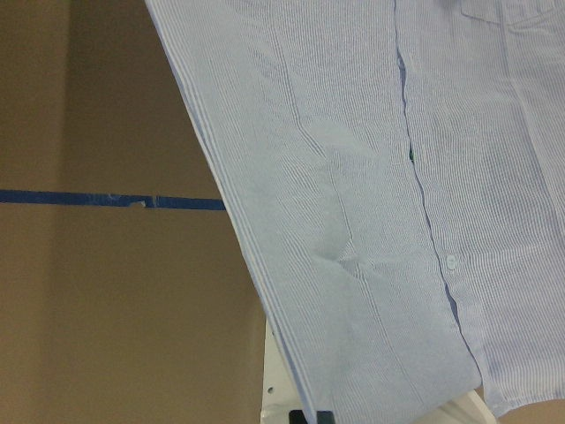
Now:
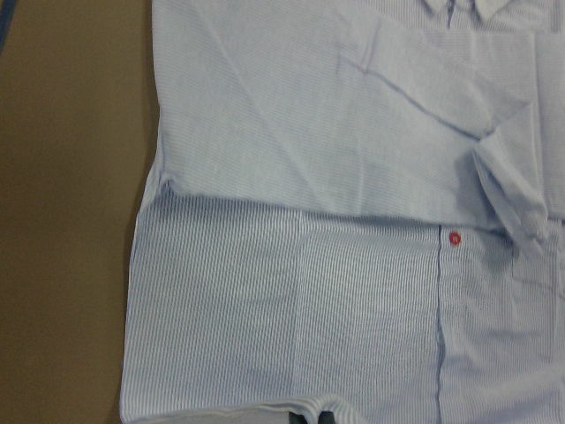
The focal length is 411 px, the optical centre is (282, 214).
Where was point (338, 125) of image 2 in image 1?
out of view
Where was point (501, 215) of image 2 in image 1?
out of view
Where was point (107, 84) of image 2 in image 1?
out of view
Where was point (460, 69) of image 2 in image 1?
out of view
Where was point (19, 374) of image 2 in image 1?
[27, 123]
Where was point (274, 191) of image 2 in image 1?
out of view
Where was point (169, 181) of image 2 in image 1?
out of view
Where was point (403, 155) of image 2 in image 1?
out of view
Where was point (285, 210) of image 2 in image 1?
out of view
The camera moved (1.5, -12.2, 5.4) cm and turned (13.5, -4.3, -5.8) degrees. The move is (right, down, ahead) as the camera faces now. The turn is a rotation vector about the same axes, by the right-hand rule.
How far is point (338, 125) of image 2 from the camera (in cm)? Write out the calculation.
Match in image 1: out of view, so can't triangulate
Depth ~ 35.2 cm
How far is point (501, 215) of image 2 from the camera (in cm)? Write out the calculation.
Match in image 1: out of view, so can't triangulate
Depth ~ 37.7 cm
